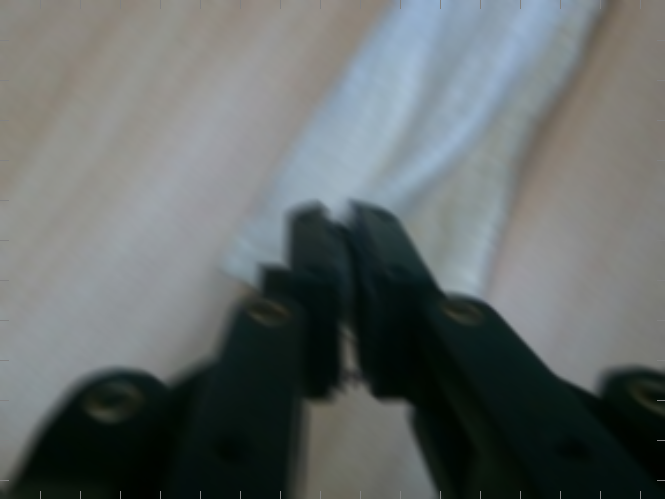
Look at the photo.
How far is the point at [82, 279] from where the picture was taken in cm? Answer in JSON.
{"estimate_cm": 14.4}

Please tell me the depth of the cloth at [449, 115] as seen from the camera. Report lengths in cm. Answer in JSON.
{"estimate_cm": 16.8}

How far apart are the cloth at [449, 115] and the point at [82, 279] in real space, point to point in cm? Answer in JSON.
{"estimate_cm": 14.1}

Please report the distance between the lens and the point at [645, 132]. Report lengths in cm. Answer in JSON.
{"estimate_cm": 17.8}

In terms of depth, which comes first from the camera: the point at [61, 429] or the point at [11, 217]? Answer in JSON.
{"estimate": "point at [61, 429]"}

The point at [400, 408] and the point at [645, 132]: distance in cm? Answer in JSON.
{"estimate_cm": 14.2}

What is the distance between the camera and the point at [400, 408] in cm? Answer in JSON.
{"estimate_cm": 13.7}

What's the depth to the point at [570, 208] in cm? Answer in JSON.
{"estimate_cm": 16.4}

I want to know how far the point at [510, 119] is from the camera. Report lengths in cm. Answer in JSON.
{"estimate_cm": 17.2}

